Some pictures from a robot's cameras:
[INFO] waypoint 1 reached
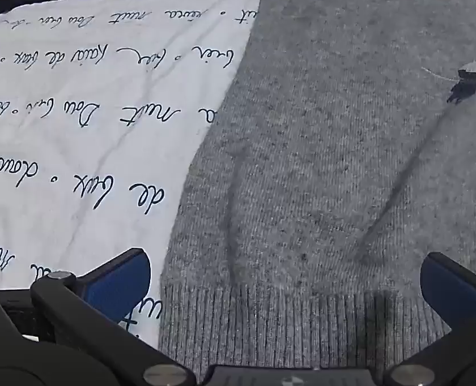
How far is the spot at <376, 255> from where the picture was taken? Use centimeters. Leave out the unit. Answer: 19.3
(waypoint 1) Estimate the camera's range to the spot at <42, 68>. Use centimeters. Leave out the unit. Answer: 34.7
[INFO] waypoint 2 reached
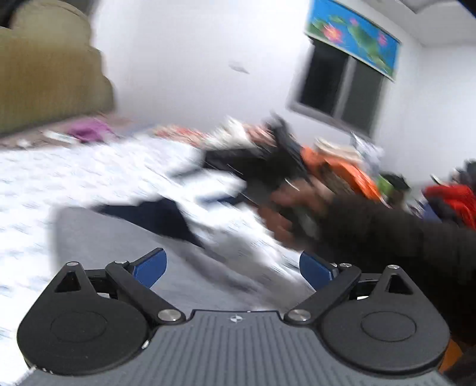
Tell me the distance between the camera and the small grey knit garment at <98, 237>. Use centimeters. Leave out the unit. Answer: 25.9
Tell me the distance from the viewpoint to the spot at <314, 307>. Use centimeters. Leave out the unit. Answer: 6.4
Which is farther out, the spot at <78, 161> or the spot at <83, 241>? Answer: spot at <78, 161>
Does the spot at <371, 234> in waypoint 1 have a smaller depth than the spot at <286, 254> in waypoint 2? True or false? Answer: True.
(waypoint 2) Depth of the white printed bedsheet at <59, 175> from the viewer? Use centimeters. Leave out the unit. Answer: 37.8
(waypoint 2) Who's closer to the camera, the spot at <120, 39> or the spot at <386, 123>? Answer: spot at <120, 39>
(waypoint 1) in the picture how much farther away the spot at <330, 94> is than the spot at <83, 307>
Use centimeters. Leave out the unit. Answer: 18.3
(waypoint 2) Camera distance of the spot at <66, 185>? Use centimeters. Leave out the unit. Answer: 35.5
